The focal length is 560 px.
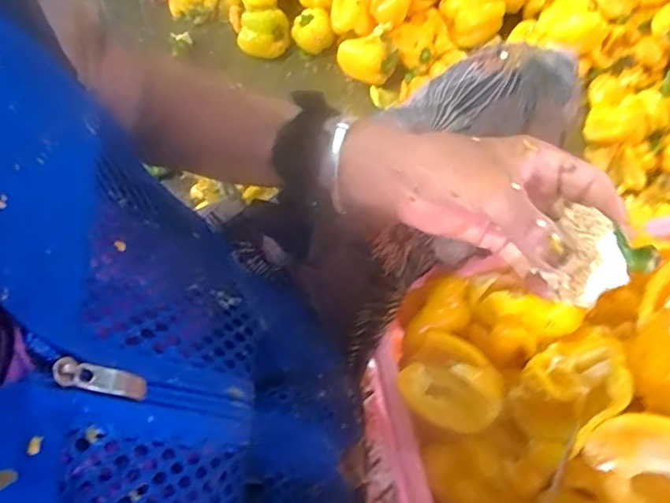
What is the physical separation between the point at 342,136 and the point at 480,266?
0.218 meters

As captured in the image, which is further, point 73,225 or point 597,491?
point 597,491

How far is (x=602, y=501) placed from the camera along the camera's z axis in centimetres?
40.6

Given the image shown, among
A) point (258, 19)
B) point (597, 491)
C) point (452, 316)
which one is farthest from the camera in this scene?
point (258, 19)

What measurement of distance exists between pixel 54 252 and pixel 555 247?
22.8cm

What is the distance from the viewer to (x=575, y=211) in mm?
295

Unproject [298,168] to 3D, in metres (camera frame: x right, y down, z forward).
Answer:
(-0.024, -0.055, 0.368)

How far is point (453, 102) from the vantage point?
1.413ft

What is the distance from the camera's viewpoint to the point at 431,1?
1.003 meters

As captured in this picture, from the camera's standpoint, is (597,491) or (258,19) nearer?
(597,491)

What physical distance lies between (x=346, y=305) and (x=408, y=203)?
0.510 ft

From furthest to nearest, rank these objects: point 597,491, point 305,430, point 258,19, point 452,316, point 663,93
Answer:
point 258,19, point 663,93, point 452,316, point 597,491, point 305,430

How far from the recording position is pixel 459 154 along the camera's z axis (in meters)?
0.312

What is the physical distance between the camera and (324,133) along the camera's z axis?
35.4cm

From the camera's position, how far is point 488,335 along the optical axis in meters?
0.473

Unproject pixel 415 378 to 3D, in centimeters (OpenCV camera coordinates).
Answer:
(6.6, 10.5, 46.2)

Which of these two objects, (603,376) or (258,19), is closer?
(603,376)

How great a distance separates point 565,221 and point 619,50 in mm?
771

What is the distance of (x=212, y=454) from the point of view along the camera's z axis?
8.56 inches

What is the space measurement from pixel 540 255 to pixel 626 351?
7.52 inches

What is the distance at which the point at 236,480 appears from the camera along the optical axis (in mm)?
224

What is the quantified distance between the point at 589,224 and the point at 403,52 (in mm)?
759

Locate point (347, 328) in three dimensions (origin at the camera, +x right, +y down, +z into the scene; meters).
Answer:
(0.010, 0.064, 0.469)
